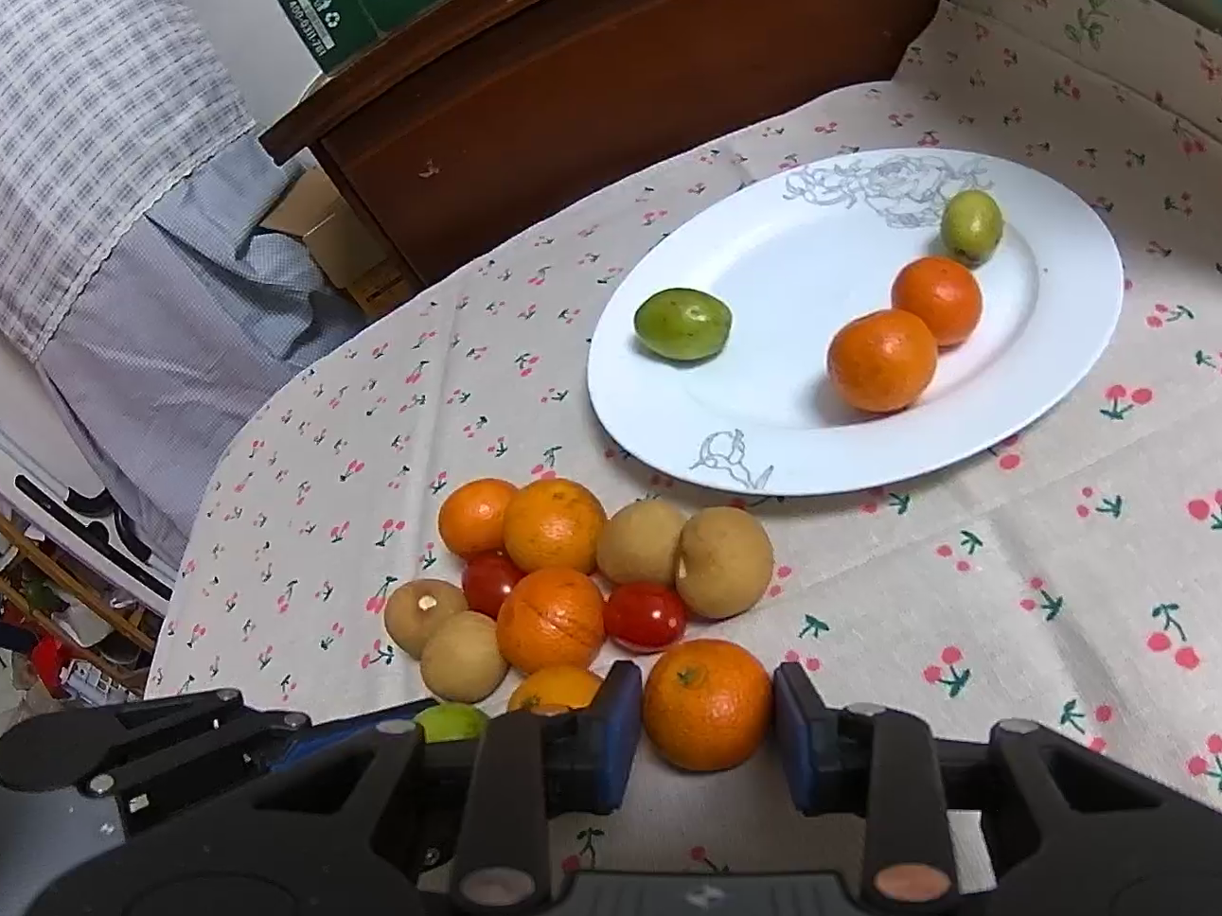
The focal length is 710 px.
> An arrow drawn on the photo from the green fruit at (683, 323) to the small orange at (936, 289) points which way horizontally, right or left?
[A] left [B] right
B
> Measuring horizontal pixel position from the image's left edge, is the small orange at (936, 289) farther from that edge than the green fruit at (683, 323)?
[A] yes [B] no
A
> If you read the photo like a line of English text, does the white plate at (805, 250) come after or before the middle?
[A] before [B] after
B
